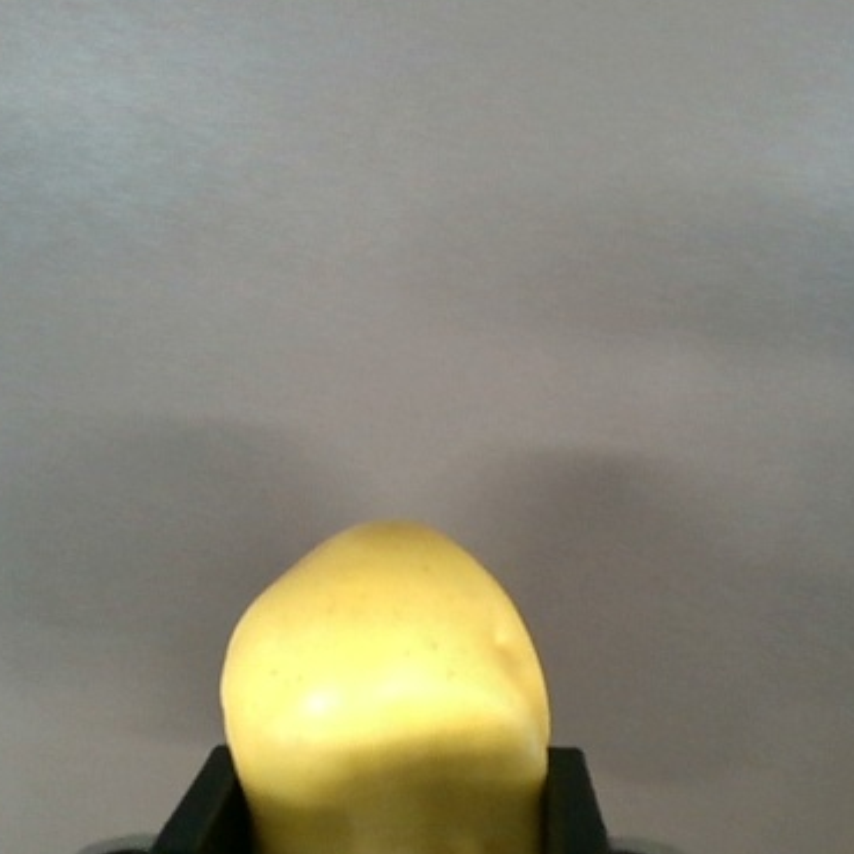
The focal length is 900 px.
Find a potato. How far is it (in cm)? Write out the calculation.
Pixel: (383, 681)
Endpoints: (241, 779), (542, 779)
Apparent size = 542 - 241 = 301 px
Real size ~ 4.6 cm
Distance = focal length * real size / apparent size = 900 * 4.6 / 301 = 13.8 cm
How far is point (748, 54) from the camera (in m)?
0.19
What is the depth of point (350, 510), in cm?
22.8
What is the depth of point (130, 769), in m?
0.26
